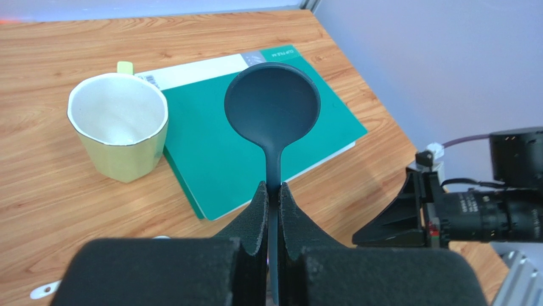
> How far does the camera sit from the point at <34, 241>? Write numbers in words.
twenty-seven centimetres
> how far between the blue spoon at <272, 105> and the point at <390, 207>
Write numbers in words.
twenty-seven centimetres
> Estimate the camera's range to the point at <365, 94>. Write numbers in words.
sixty-one centimetres
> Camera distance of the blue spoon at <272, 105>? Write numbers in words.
thirteen centimetres
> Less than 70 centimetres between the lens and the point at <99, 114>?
yes
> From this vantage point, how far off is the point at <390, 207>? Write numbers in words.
thirty-four centimetres
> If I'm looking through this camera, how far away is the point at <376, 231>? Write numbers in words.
thirty-three centimetres
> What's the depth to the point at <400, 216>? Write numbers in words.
thirty-three centimetres
